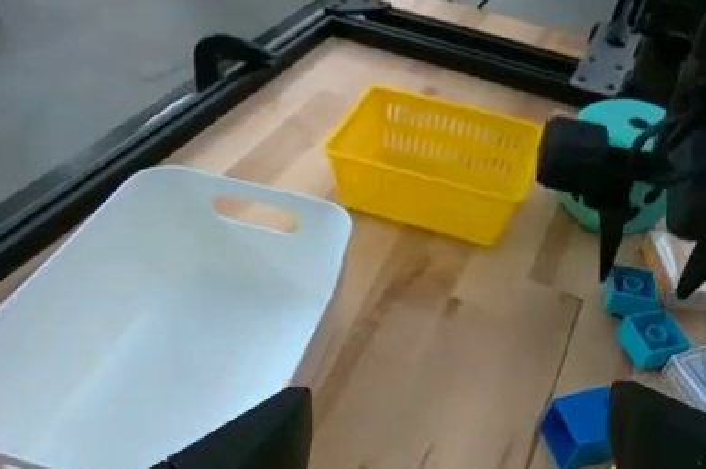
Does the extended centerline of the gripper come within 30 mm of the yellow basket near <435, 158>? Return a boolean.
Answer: True
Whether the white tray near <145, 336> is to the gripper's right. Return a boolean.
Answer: False
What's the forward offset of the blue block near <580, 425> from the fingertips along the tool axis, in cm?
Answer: 18.4
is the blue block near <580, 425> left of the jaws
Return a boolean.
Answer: False
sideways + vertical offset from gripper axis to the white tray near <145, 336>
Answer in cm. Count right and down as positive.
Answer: -17.5, 9.0
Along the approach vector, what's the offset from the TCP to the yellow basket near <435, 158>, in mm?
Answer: 440
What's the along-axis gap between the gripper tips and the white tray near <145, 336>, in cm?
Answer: 24.5
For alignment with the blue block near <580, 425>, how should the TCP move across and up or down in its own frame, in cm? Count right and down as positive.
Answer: 8.3, 11.6
